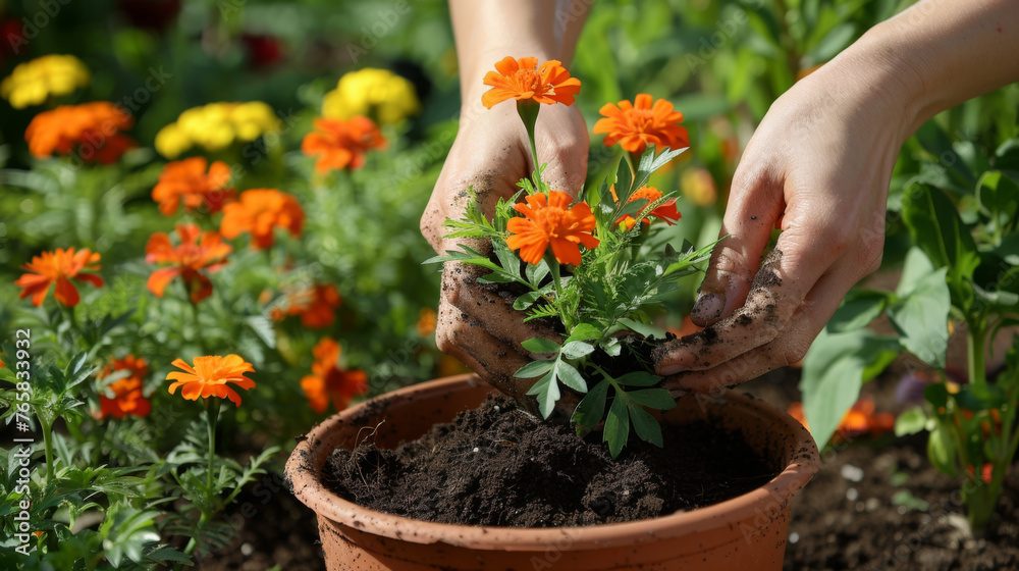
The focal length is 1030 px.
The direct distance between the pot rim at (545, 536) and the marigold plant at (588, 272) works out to 149 mm.
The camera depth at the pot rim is 491 mm.
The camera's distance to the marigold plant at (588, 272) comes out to 564 mm.
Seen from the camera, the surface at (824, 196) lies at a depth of 540 mm.
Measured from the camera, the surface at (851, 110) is 571 mm away.
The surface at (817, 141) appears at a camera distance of 555 mm.
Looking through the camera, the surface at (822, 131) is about 559 mm away.
